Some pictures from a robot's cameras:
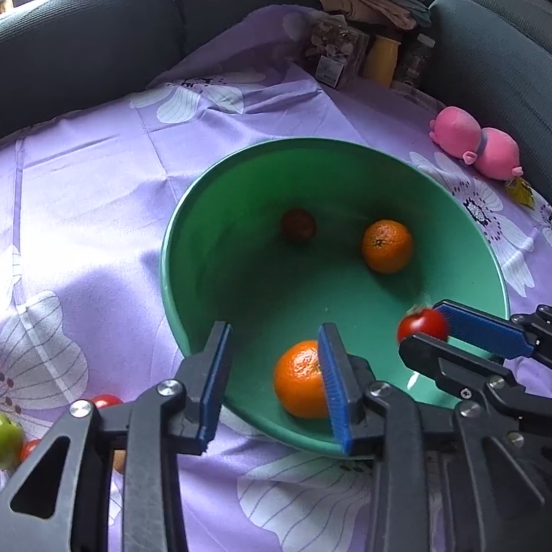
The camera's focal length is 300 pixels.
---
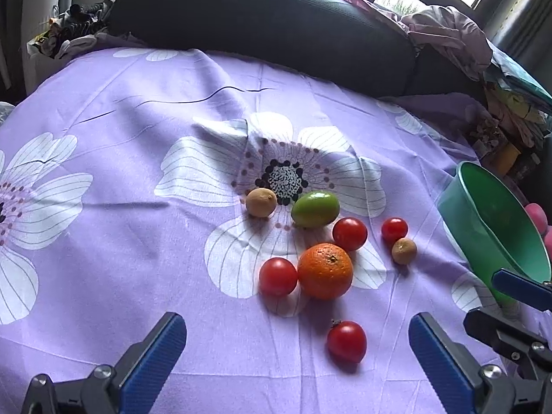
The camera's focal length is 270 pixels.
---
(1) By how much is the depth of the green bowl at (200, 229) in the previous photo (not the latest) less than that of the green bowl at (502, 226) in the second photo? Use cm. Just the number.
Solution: 18.2
